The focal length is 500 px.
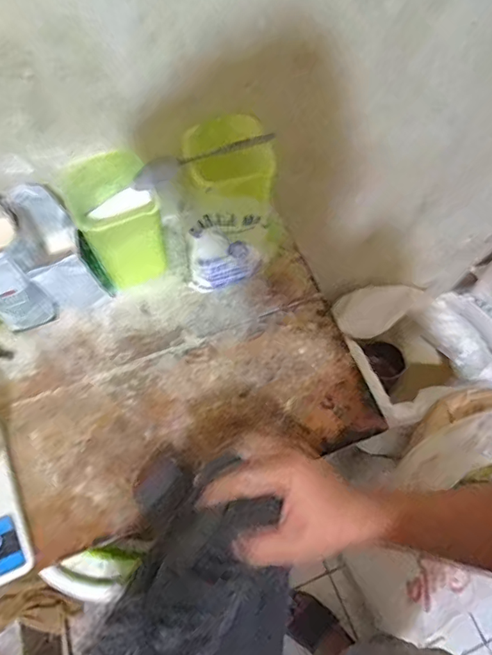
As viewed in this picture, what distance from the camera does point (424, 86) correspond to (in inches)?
27.12

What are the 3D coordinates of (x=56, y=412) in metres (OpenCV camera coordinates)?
(-0.229, 0.103, 0.602)

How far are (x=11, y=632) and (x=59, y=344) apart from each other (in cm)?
74.4

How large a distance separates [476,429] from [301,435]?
0.529 metres

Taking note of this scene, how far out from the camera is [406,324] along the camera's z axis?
126.0 cm

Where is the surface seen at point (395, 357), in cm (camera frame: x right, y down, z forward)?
(37.7, 7.7, 125.6)

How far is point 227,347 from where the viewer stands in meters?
0.644

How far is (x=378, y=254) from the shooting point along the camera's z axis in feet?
3.447

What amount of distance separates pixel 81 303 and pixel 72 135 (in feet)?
0.644

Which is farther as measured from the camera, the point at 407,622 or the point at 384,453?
the point at 407,622

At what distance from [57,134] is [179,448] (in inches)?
14.67

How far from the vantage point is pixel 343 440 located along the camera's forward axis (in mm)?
596

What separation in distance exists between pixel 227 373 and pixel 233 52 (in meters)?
0.367

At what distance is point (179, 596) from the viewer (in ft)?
1.628

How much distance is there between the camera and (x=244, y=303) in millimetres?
672

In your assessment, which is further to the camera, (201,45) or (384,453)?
(384,453)

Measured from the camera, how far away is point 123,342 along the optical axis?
2.097 feet

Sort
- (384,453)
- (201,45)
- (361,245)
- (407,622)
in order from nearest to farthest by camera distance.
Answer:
(201,45), (361,245), (384,453), (407,622)

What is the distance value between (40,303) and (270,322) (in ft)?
0.942

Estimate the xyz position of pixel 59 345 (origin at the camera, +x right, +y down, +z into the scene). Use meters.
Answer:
(-0.241, 0.023, 0.643)

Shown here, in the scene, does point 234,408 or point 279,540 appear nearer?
point 279,540

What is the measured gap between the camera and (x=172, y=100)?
1.814 feet

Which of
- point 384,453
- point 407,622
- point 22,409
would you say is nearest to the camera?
point 22,409
